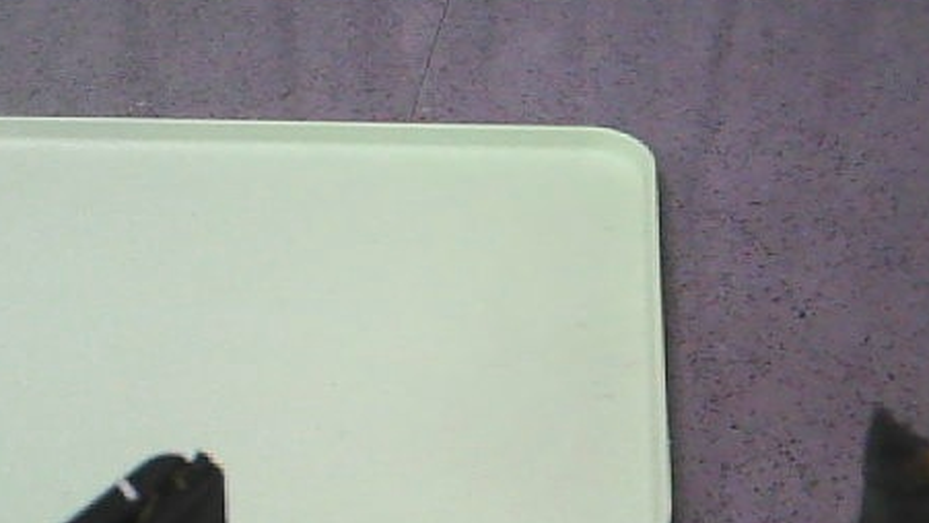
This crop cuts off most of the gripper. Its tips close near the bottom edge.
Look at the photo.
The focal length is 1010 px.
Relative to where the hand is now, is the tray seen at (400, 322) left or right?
left
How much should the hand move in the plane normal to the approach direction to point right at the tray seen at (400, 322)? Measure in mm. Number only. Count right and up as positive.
[-52, -105]
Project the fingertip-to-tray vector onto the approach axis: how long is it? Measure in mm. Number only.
278
